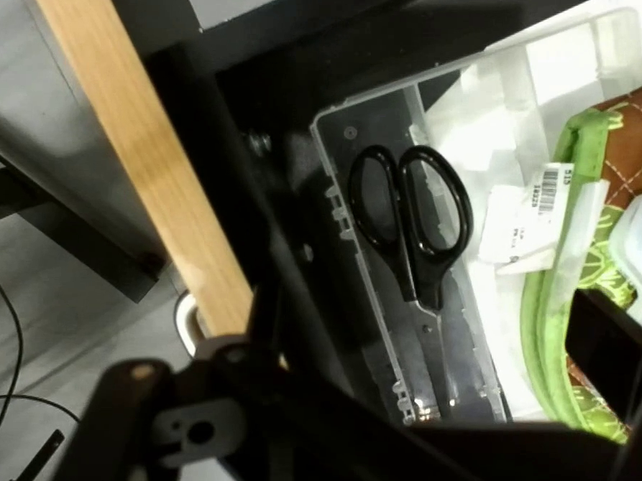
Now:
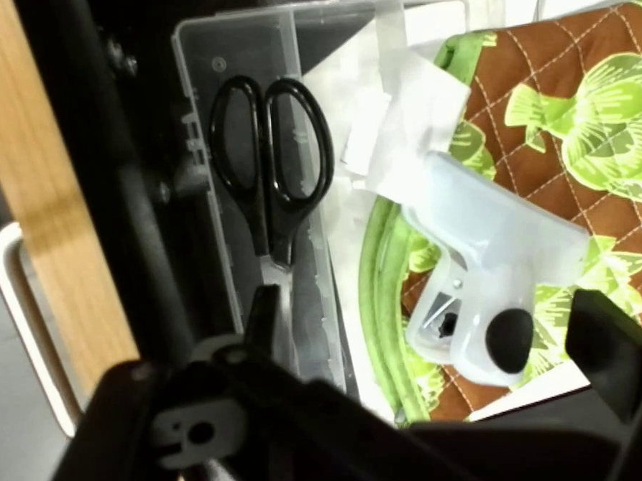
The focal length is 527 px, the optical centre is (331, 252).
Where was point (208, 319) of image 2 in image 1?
[369, 368]
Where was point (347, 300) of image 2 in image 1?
[496, 333]
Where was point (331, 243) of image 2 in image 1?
[476, 285]
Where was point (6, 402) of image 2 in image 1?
hidden
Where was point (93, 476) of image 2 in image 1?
on the gripper
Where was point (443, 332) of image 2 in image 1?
hidden
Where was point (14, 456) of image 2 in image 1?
hidden
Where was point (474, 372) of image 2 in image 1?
out of view
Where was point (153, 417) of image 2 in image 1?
on the gripper
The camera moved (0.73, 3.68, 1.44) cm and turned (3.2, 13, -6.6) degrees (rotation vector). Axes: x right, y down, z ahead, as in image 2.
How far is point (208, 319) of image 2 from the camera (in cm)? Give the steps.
Same point in image 1: (369, 368)
Lens distortion: small
Without the rotation = (369, 368) rotated by (-3.2, -13, 6.6) degrees = (233, 398)
Disparity in y = 398 - 319 = 79 px
Pixels from centre = 398 - 252 = 146 px
Depth = (focal length * move down - pixels from centre * move ahead) / disparity = (527 * 3.68 - 146 * 1.44) / 79 = (1939.36 - 210.24) / 79 = 1729.12 / 79 = 21.9 cm
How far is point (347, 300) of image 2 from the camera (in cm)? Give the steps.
Same point in image 1: (496, 333)
Lens distortion: small
Without the rotation = (496, 333) rotated by (-3.2, -13, 6.6) degrees = (361, 371)
Disparity in y = 371 - 300 = 71 px
Pixels from centre = 371 - 252 = 119 px
Depth = (focal length * move down - pixels from centre * move ahead) / disparity = (527 * 3.68 - 119 * 1.44) / 71 = (1939.36 - 171.36) / 71 = 1768 / 71 = 24.9 cm
